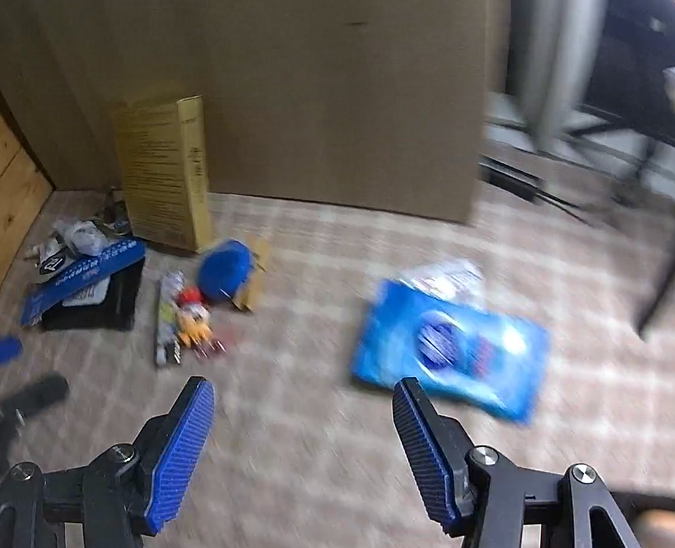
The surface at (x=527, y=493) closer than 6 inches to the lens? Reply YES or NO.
YES
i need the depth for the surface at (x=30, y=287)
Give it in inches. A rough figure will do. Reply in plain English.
Looks like 13 inches.
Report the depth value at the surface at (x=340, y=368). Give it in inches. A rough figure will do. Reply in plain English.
9 inches or so.
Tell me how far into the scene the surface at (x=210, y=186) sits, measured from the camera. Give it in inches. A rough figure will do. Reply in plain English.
13 inches from the camera.
